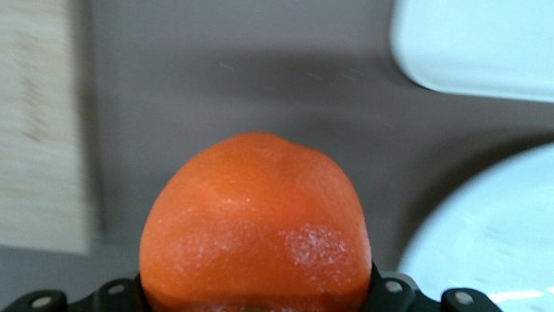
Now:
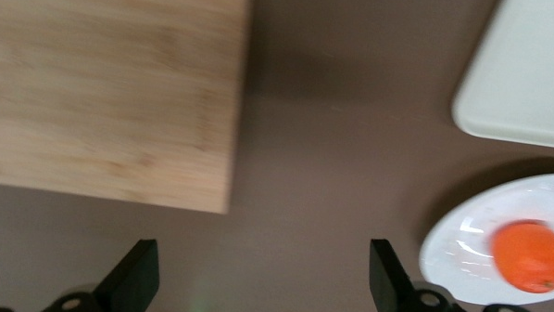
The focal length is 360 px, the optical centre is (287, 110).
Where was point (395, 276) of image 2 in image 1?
on the gripper
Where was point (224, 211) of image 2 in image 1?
[88, 249]
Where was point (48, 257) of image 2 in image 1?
out of view
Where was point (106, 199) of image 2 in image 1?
out of view
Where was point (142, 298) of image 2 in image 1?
on the gripper
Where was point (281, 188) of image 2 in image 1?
hidden
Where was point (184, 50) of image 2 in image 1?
out of view
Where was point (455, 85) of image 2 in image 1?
[392, 12]
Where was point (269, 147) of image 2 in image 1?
[140, 136]
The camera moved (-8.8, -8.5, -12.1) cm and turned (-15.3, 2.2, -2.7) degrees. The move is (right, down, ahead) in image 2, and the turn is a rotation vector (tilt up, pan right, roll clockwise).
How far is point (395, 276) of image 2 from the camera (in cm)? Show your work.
Match in image 1: it moves with the camera, so can't triangulate
Depth by eye ≈ 11.8 cm
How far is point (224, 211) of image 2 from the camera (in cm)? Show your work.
Match in image 1: (88, 249)
Lens distortion: small
Corrected for the turn = (88, 249) rotated by (15.3, -2.2, 2.7) degrees = (78, 139)
Parallax in x = 78 − 224 = -146 px
Pixels from centre = 78 − 287 = -209 px
Depth = (focal length × move right − pixels from centre × move ahead) ÷ parallax = (360 × (-8.8) − (-209) × (-12.1)) ÷ (-146) = (-3168 − 2528.9) ÷ (-146) = -5696.9 ÷ (-146) = 39.0 cm
